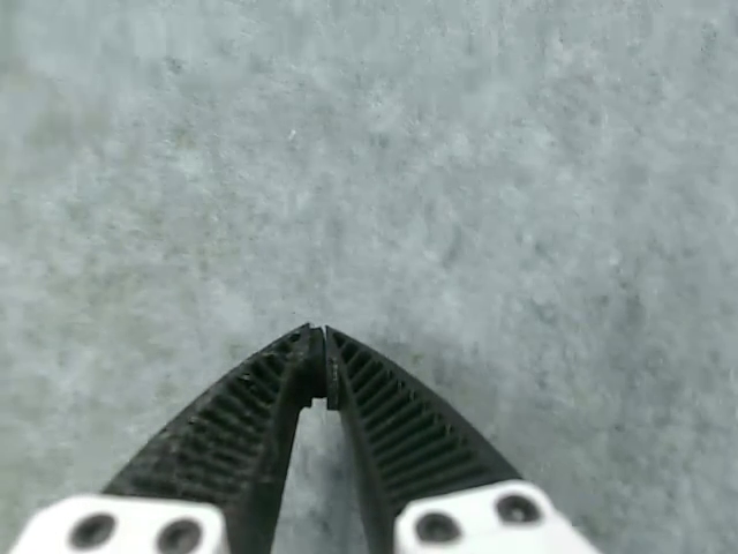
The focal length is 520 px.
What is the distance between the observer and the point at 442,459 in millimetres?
89

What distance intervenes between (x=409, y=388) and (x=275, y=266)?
65mm

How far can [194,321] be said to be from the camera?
0.15 m

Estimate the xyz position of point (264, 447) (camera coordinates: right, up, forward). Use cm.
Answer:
(-1.7, -3.1, 9.3)

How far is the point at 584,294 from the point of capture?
159mm

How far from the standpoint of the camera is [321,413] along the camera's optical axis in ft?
0.47

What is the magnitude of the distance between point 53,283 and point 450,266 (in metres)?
0.12

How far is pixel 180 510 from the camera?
75mm

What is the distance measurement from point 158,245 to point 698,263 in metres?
0.17

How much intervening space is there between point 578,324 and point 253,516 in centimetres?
11.2

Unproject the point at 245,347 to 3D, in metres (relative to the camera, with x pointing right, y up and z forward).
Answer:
(-0.033, -0.022, 0.148)

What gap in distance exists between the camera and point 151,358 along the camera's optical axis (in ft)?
0.48

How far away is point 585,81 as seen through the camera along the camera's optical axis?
0.591 feet

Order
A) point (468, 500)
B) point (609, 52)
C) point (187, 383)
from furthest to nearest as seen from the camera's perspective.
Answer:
point (609, 52), point (187, 383), point (468, 500)

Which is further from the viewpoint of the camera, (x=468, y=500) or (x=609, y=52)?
(x=609, y=52)

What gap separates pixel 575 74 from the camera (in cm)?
18.1

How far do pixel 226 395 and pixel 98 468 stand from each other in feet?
0.20

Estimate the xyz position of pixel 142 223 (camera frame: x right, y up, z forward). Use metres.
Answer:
(-0.065, 0.014, 0.156)

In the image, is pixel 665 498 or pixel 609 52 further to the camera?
pixel 609 52

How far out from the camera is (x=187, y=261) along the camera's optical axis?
0.15 metres

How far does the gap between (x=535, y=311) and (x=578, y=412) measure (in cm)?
3.1

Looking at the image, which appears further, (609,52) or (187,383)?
(609,52)

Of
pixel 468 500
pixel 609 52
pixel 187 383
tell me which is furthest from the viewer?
pixel 609 52
